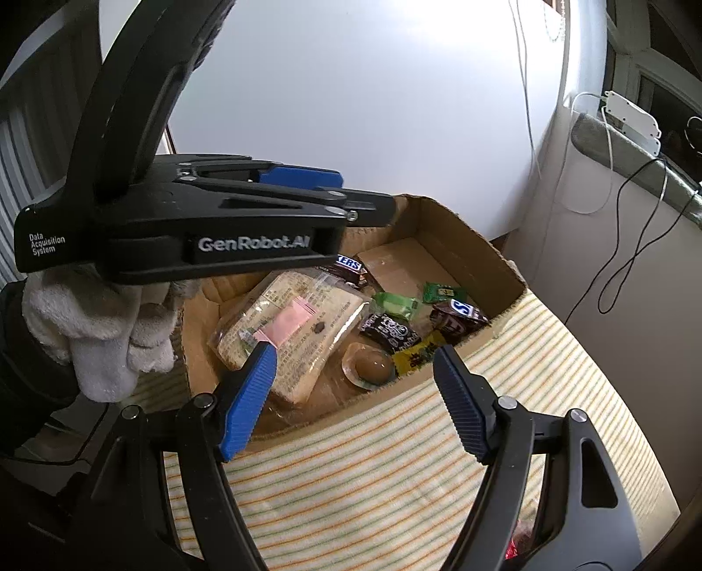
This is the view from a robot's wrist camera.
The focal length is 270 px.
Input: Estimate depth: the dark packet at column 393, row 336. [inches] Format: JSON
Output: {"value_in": 8.7}
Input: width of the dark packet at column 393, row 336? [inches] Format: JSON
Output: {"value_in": 1.0}
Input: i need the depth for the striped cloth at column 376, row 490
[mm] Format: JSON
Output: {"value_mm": 143}
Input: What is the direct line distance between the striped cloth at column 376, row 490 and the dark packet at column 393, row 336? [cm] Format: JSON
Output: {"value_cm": 12.7}
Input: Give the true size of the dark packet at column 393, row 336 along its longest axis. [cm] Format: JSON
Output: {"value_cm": 4.4}
